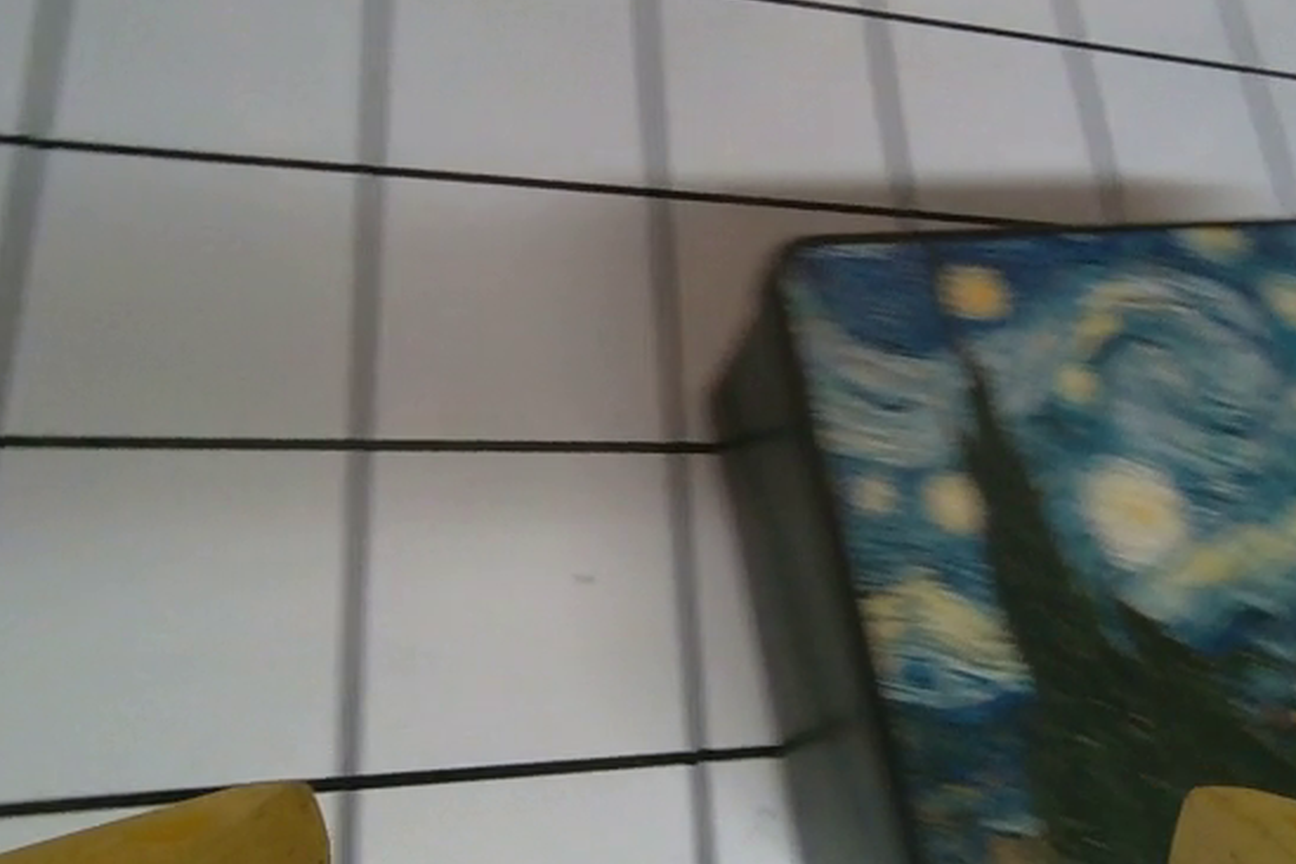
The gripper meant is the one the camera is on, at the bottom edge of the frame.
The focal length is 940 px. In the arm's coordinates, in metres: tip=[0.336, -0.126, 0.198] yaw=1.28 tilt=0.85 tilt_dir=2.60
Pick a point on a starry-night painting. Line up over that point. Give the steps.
Starry-night painting: at (1157, 475)
Where the gripper would land: (568, 837)
Gap right in the picture: about 0.145 m
Gap up in the picture: about 0.091 m
Picture right, in the arm's axes = (cos(yaw), sin(yaw)) = (cos(1.28), sin(1.28)) = (0.287, 0.958)
Picture up, in the arm's axes = (-sin(yaw), cos(yaw)) = (-0.958, 0.287)
Move = gap right * picture right + gap up * picture up = 0.145 * (0.287, 0.958) + 0.091 * (-0.958, 0.287) = (-0.046, 0.165) m
Goal = tip + move = (0.336, -0.126) + (-0.046, 0.165) = (0.290, 0.039) m
Length of the move = sqrt((-0.046)^2 + 0.165^2) = 0.171 m
Lined up to begin with (within 0.02 m)? 0.171 >= 0.02, so no
